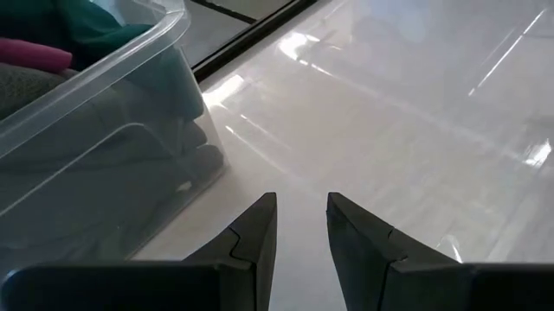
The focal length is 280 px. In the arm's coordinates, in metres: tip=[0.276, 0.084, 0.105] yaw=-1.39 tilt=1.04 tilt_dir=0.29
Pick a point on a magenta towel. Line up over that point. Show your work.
Magenta towel: at (22, 53)
Where the gripper would land: (325, 287)
Offset right in the picture ≈ -0.148 m
Offset up in the picture ≈ 0.090 m
Picture right, in the arm's axes = (cos(yaw), sin(yaw)) = (cos(-1.39), sin(-1.39)) = (0.180, -0.984)
Picture up, in the arm's axes = (-sin(yaw), cos(yaw)) = (0.984, 0.180)
Move = offset right · picture right + offset up · picture up = -0.148 · (0.180, -0.984) + 0.090 · (0.984, 0.180) = (0.062, 0.162) m
Target = tip + move = (0.276, 0.084) + (0.062, 0.162) = (0.338, 0.246) m
Length of the move = √(0.062² + 0.162²) = 0.173 m
Lined up before the move (within 0.02 m)? 0.173 ≥ 0.02, so no
